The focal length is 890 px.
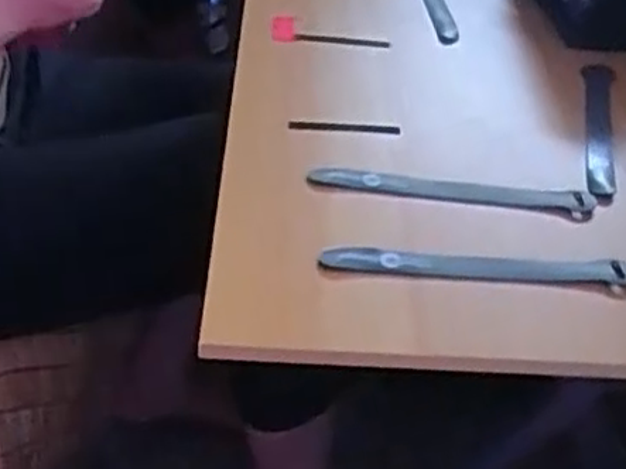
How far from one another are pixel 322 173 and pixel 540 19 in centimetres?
41.0

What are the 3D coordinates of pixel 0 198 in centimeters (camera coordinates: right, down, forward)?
(-24.2, -2.8, 69.5)

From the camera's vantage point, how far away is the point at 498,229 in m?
0.596

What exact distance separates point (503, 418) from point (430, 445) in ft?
0.259

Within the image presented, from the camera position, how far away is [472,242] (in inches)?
22.81

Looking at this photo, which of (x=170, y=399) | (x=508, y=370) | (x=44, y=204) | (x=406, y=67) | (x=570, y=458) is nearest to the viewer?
(x=508, y=370)

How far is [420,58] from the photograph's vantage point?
80.4 centimetres

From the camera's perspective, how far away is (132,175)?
693 millimetres

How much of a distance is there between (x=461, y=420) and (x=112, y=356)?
1.231 feet

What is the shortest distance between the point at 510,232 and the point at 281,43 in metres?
0.309

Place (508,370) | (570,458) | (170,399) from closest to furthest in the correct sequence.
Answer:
(508,370), (570,458), (170,399)

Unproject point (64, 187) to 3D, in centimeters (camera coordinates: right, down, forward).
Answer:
(-19.3, -3.7, 69.3)

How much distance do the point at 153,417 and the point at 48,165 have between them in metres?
0.434

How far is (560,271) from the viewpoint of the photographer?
56.9cm

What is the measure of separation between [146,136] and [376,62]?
220mm

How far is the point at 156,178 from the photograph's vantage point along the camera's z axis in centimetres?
69.3

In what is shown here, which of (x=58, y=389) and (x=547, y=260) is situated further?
(x=58, y=389)

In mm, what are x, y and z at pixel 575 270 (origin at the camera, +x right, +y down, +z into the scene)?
(171, 23, 571)

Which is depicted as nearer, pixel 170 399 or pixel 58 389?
pixel 58 389

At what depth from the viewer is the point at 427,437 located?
0.883 metres

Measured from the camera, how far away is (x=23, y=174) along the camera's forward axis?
27.78 inches

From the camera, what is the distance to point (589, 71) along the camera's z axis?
0.850 meters

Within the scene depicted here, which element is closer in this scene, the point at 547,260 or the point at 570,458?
the point at 547,260
